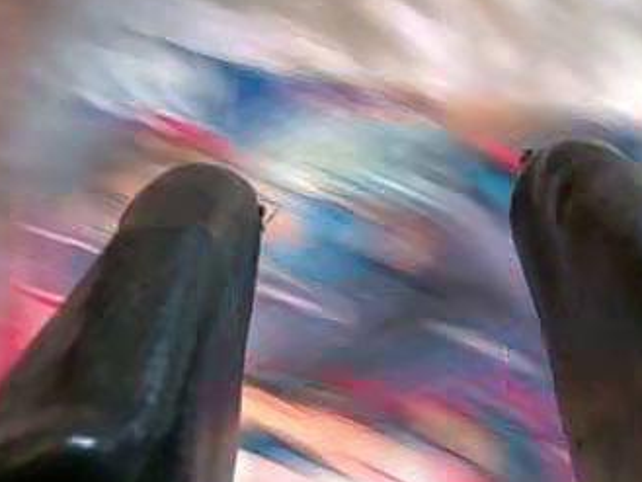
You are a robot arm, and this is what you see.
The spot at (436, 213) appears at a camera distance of 24.6 centimetres.
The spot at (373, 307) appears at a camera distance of 23.2 centimetres.
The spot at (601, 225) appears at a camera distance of 7.3 centimetres.
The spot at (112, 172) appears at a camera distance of 27.1 centimetres.
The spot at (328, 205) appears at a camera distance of 25.3 centimetres.
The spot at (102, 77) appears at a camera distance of 29.2 centimetres.
